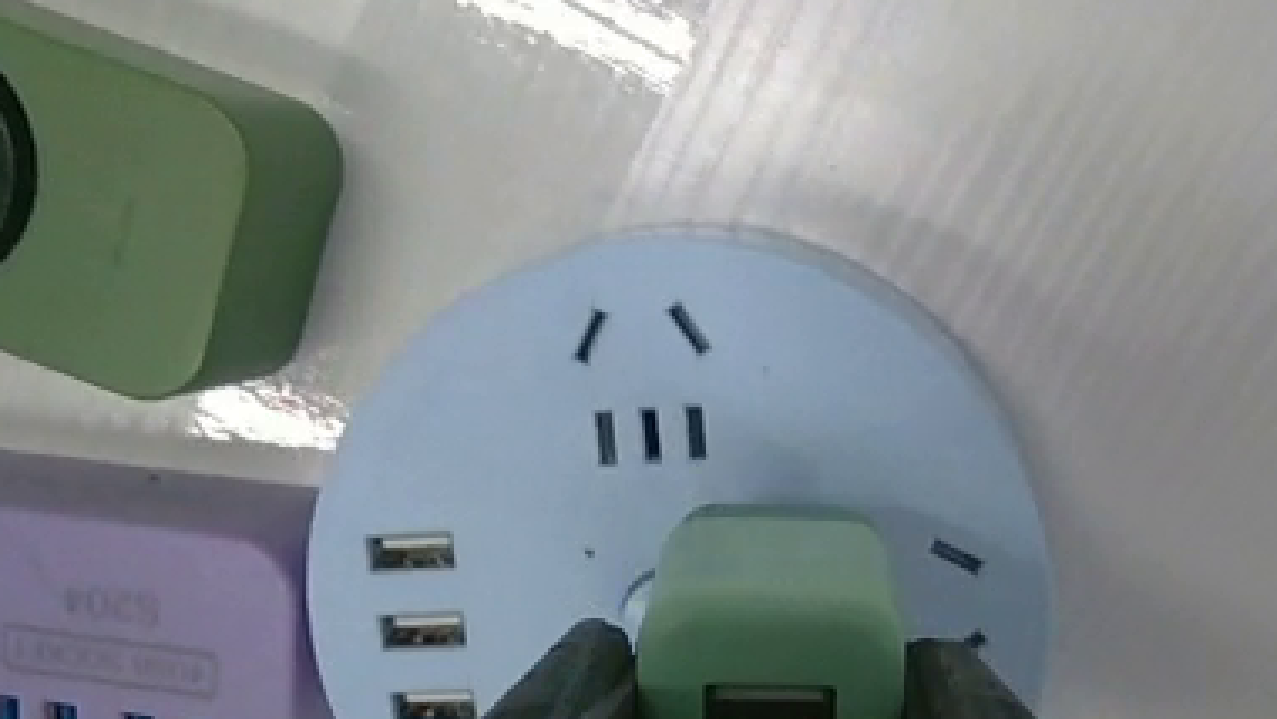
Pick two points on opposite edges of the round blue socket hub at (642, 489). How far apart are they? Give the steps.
True span ~ 10.0 cm
Endpoints: (314, 527), (1015, 446)
Span in the image = sqrt((1015 - 314)**2 + (527 - 446)**2) = 706 px
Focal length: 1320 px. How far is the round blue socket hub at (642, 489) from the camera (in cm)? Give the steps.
Distance from the camera = focal length * true span / span in the image = 1320 * 10.0 / 706 = 18.7 cm
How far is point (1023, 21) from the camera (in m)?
0.194
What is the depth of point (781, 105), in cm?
19.9
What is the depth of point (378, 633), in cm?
19.2
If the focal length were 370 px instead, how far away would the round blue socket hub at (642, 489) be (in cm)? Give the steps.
Distance from the camera = focal length * true span / span in the image = 370 * 10.0 / 706 = 5.2 cm
